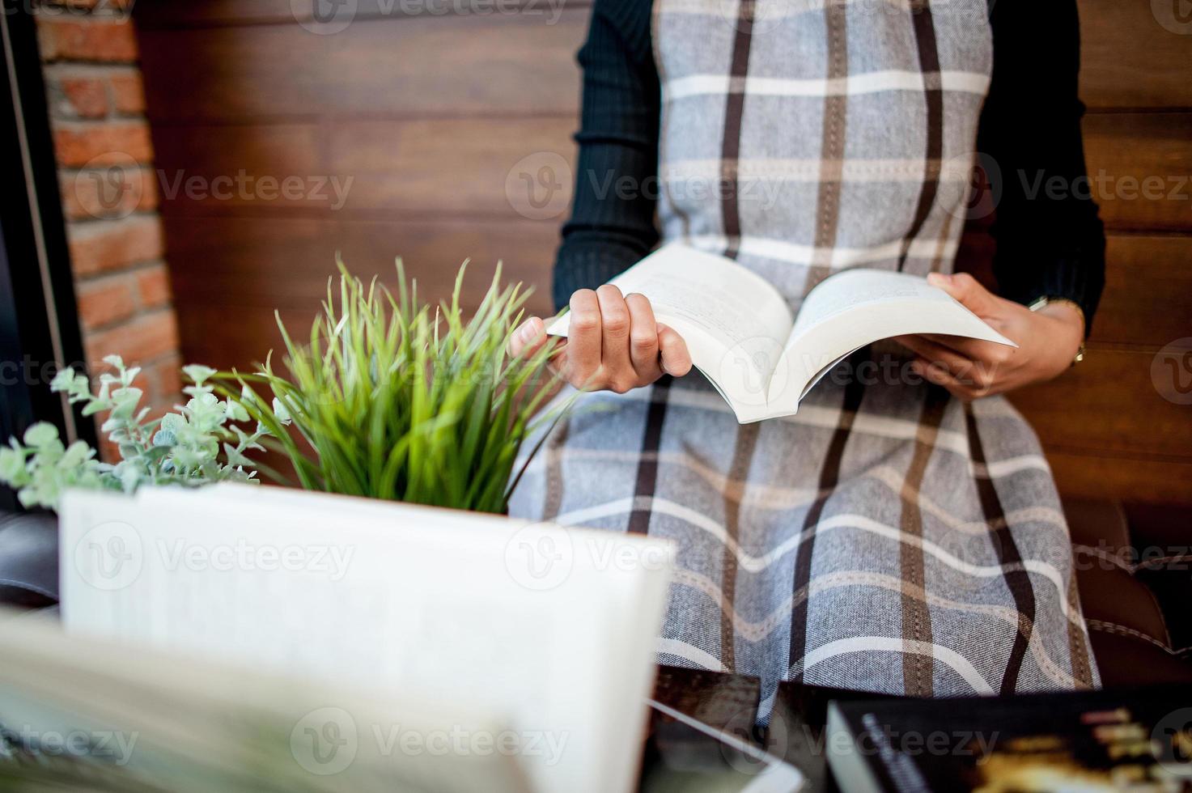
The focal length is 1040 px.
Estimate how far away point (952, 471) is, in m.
0.67
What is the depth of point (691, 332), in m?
0.56
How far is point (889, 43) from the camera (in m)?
0.69
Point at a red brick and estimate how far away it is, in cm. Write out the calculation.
Pixel: (101, 143)
Edge pixels: (54, 145), (151, 142)
Apparent span = sqrt((151 - 54)^2 + (145 - 142)^2) = 97 px
Actual span ≈ 10.1 cm
Distance from the camera = focal length * actual span / apparent span = 1040 * 10.1 / 97 = 108.3 cm
